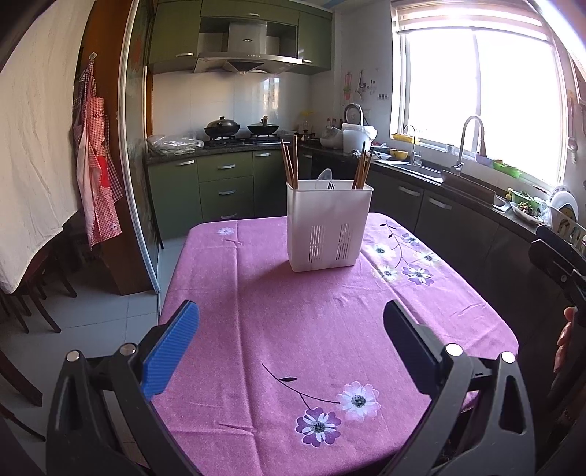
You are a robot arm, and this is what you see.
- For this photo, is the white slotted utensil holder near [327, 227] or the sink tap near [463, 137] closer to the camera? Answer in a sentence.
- Between the white slotted utensil holder near [327, 227] and the sink tap near [463, 137], the one that comes first in depth is the white slotted utensil holder.
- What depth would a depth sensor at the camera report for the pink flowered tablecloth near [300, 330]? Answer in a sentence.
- The pink flowered tablecloth near [300, 330] appears at a camera distance of 30.0 cm.
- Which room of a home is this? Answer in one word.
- Kitchen
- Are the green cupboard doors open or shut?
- The green cupboard doors are shut.
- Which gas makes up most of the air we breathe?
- Nitrogen
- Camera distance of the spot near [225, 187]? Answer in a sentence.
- Seen from the camera, the spot near [225, 187] lies at a depth of 178.9 cm.
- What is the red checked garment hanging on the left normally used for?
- It looks like an apron, which is worn to keep clothes clean while cooking.
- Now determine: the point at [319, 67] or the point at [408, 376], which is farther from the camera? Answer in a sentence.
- Comparing how far the point at [319, 67] and the point at [408, 376] are from the camera, the farther is the point at [319, 67].
